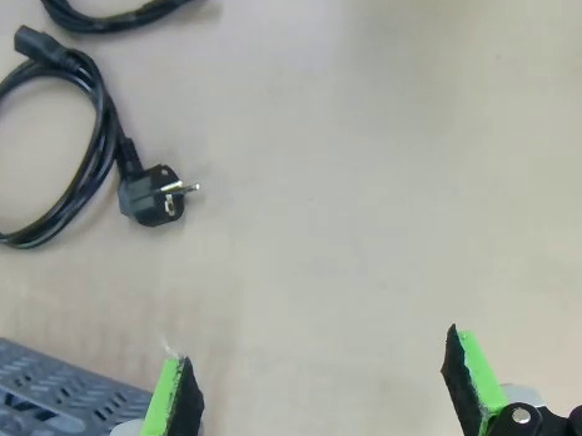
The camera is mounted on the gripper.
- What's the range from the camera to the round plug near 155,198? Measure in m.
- roughly 0.277 m
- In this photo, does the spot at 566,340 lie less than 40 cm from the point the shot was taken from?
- yes
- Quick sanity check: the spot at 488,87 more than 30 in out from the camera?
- no
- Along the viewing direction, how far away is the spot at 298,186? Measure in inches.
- roughly 11.9 in
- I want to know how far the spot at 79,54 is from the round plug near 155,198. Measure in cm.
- roughly 13.3 cm
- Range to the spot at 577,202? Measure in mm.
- roughly 291 mm
